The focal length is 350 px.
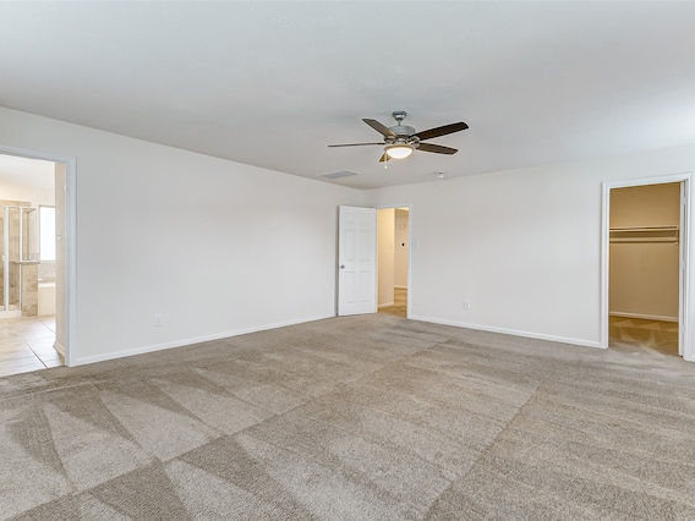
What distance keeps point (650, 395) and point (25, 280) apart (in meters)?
9.32

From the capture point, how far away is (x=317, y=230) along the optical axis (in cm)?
631

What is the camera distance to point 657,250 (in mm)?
6147

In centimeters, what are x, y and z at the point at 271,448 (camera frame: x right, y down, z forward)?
(-48, 118, 220)

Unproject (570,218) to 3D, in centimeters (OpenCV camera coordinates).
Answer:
(306, -58, 459)

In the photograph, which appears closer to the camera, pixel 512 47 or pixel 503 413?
pixel 512 47

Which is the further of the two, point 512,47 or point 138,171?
point 138,171

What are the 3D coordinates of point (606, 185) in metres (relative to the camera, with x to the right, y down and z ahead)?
(3.33, -0.97, 4.29)

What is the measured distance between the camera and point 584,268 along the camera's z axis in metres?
4.49

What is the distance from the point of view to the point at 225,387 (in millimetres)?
3194

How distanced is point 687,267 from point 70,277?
6.83 metres

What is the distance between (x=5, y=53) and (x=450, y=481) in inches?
151

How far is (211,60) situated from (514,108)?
244 centimetres

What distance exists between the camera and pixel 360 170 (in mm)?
5333

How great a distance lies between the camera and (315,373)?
3522mm

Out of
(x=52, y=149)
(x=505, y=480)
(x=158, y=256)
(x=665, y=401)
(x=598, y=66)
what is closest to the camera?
(x=505, y=480)

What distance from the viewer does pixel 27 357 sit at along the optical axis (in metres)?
4.11

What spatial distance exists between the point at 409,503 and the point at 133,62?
319 cm

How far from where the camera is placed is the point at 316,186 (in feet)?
20.5

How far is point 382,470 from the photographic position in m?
1.97

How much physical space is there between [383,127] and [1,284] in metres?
8.51

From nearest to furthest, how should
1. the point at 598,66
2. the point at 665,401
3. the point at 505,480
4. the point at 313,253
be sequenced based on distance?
1. the point at 505,480
2. the point at 598,66
3. the point at 665,401
4. the point at 313,253
